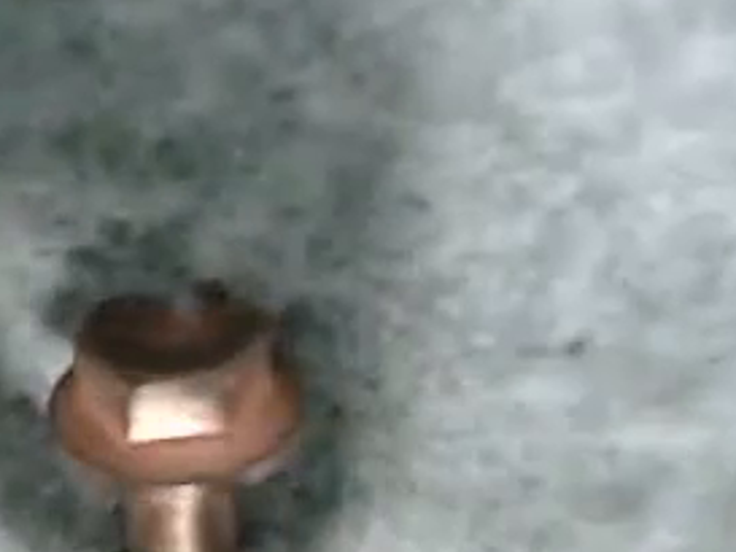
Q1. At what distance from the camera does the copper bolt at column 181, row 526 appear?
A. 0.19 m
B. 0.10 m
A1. B.

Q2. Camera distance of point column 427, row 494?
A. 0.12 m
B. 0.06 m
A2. A.

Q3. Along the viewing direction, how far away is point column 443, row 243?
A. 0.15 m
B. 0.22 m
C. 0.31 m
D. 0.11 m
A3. D.

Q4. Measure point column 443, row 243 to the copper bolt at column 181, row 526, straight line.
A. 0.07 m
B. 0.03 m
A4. B.

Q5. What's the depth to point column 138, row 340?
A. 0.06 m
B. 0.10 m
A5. B.

